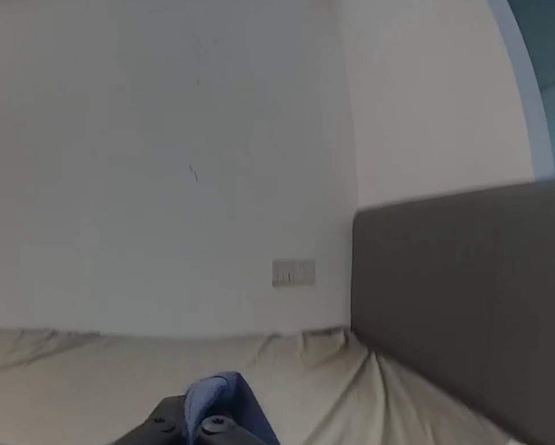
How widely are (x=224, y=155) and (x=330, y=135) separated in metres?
0.456

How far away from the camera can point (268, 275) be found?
1.254 m

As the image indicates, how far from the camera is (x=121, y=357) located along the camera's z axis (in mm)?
879

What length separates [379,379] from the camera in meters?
0.803

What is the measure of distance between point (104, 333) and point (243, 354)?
0.573 metres

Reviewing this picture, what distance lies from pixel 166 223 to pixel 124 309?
375 mm

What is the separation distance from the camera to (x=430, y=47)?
844mm

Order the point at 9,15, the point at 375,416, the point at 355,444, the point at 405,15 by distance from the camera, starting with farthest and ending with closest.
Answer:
the point at 9,15 > the point at 405,15 > the point at 375,416 > the point at 355,444

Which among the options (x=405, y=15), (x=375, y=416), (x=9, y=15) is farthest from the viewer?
(x=9, y=15)

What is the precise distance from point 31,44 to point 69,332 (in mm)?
1326

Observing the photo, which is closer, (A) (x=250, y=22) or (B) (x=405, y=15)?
(B) (x=405, y=15)

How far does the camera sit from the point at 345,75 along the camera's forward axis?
1.396 metres

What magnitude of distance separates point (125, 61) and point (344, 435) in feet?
4.823

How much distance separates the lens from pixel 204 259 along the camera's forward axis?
3.934 feet

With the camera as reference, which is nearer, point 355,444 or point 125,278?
point 355,444

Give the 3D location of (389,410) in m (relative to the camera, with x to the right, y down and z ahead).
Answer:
(0.273, 0.403, 0.632)

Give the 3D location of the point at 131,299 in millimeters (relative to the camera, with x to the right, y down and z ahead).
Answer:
(-551, 290, 1121)

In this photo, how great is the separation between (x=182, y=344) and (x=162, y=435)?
1109 mm

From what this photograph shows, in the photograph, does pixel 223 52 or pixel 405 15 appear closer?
pixel 405 15

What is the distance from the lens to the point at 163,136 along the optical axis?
1188 millimetres

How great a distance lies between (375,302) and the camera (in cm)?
109.5

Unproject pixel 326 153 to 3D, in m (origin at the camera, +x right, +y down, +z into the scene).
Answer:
(0.209, -0.286, 1.342)

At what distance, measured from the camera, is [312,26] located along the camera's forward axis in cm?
138.4
